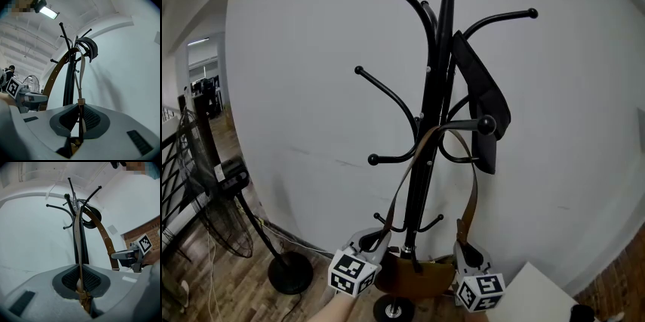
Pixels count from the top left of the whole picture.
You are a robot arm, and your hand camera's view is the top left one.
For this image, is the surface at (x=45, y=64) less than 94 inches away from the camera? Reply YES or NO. NO
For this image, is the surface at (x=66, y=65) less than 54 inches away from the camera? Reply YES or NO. YES
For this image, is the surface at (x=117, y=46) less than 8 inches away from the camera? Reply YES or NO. NO
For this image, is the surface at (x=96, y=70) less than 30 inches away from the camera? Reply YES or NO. YES
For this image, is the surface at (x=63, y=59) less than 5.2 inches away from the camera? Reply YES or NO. NO
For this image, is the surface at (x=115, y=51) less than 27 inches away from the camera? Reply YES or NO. YES
